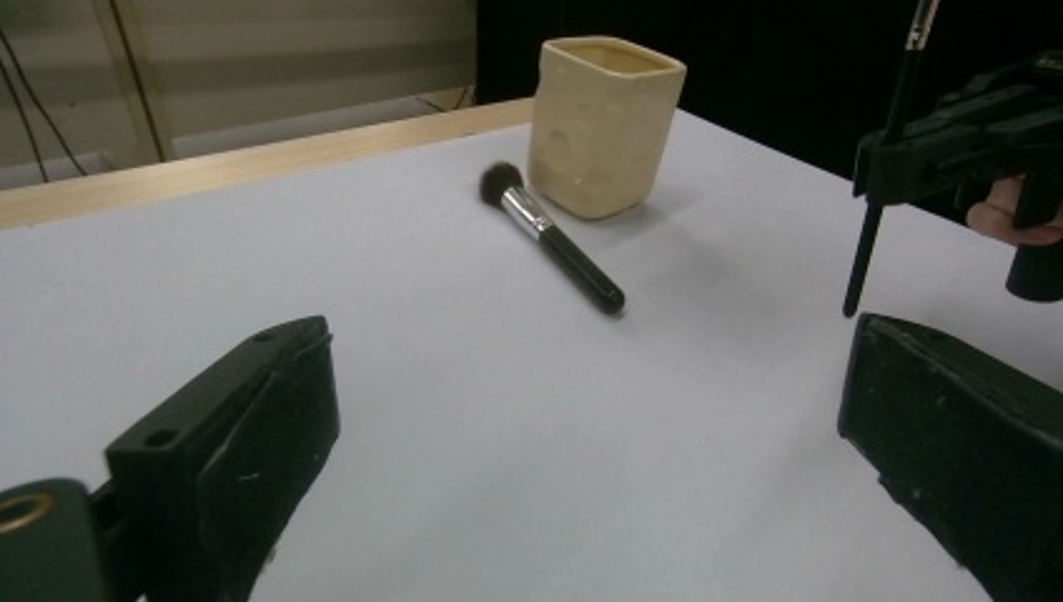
the beige cup near (610,81) aperture needed (cm):
10
the beige cup near (610,81) maximum length (cm):
14
